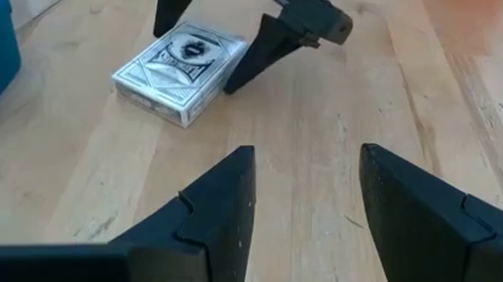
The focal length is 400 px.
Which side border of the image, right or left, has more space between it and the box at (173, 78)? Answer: Right.
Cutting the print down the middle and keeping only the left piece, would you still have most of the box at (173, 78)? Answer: Yes.
